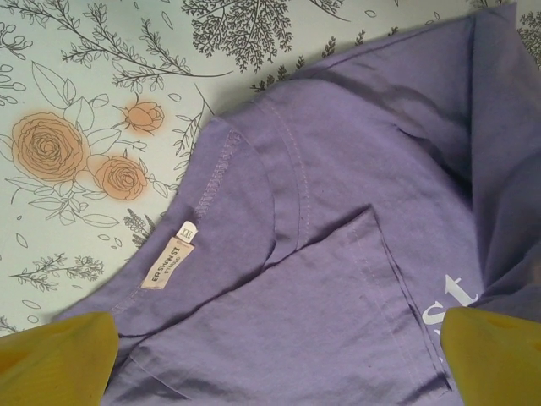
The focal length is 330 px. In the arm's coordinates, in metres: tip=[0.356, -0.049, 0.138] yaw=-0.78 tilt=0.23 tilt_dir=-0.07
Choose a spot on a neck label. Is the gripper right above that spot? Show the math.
Neck label: at (170, 255)
Spot straight below the gripper: (243, 201)
Gap right in the image: about -0.048 m
Gap up in the image: about -0.031 m
Image right, in the arm's axes = (cos(yaw), sin(yaw)) = (cos(-0.78), sin(-0.78)) = (0.711, -0.703)
Image up, in the arm's axes = (-sin(yaw), cos(yaw)) = (0.703, 0.711)
Move = gap right * image right + gap up * image up = -0.048 * (0.711, -0.703) + (-0.031) * (0.703, 0.711) = (-0.056, 0.012) m
Target = tip + move = (0.356, -0.049) + (-0.056, 0.012) = (0.300, -0.037) m
Length of the move = sqrt((-0.056)^2 + 0.012^2) = 0.057 m
Lined up (within 0.02 m)? 0.057 >= 0.02, so no
